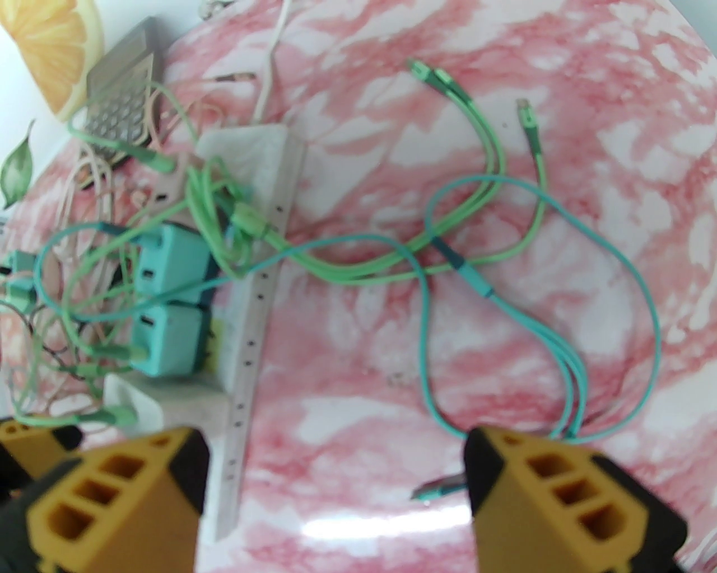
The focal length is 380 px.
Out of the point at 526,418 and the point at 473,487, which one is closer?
the point at 473,487

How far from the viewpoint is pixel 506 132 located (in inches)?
7.65

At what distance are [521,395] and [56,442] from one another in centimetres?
27.4

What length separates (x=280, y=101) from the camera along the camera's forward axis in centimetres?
26.3

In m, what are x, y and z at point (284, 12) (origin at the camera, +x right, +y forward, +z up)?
(-0.048, 0.282, 0.241)

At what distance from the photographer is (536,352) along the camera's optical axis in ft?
0.57

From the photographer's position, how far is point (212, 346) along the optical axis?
215mm

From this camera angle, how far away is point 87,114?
36.5 cm

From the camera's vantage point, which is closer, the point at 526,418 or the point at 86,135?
the point at 526,418

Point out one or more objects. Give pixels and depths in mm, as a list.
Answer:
- teal plugs [177, 339]: 193 mm
- strip [264, 280]: 225 mm

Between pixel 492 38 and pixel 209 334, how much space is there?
27.5cm

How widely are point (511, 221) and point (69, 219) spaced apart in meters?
0.47

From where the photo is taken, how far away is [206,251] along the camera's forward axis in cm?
20.7

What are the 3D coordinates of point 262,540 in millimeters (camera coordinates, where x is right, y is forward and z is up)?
(-55, 215, -199)

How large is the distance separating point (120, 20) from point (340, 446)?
1.649ft

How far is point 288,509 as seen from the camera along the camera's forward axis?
0.695 feet

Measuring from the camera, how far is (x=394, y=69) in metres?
0.23

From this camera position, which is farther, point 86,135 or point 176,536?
point 86,135
